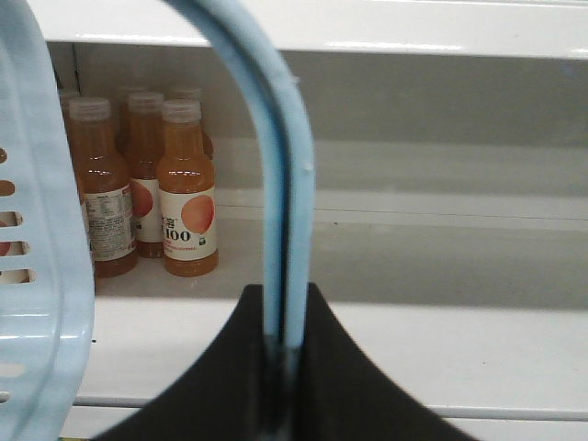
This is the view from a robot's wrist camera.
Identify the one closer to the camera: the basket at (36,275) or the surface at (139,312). Looks like the basket at (36,275).
